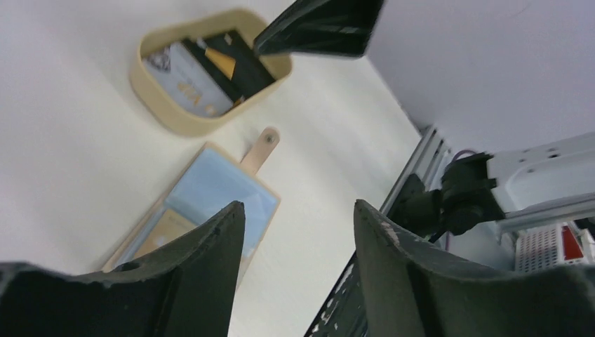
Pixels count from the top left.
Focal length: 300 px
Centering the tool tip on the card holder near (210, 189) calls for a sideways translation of 8.5 centimetres to the left.
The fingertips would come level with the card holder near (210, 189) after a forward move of 8.9 centimetres.
